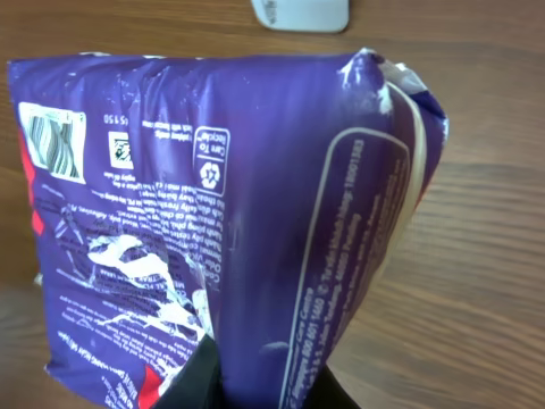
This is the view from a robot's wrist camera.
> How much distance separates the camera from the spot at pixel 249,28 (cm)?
around 38.1 centimeters
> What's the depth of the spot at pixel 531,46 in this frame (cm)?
around 31.2 centimeters
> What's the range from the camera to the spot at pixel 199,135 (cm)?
around 7.5 centimeters
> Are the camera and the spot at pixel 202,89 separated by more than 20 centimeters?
no
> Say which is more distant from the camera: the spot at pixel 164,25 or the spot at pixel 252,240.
the spot at pixel 164,25
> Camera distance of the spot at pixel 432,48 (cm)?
around 33.2 centimeters
